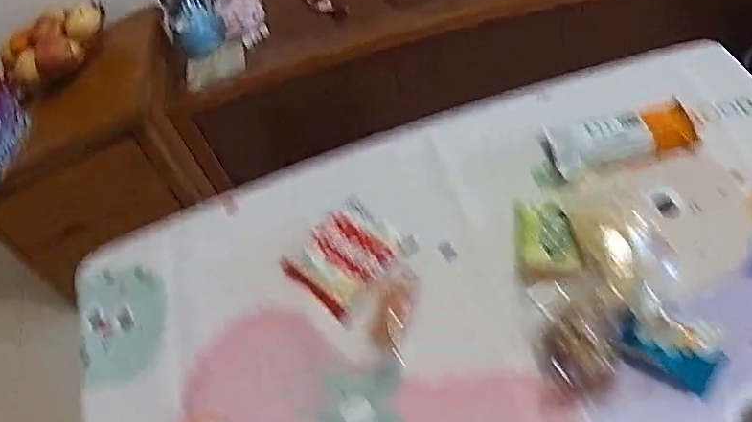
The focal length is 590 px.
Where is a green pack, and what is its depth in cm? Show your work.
Position in the image: (545, 237)
Endpoints: (515, 245), (574, 236)
Size in pixels = sqrt((574 - 515)^2 + (245 - 236)^2) = 60 px
True size ≈ 4.2 cm
Depth = focal length * true size / size in pixels = 590 * 4.2 / 60 = 41.3 cm
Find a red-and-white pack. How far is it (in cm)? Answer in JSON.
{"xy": [349, 256], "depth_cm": 44.7}
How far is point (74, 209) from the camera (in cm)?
103.2
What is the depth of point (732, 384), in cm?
35.3
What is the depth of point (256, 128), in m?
1.19
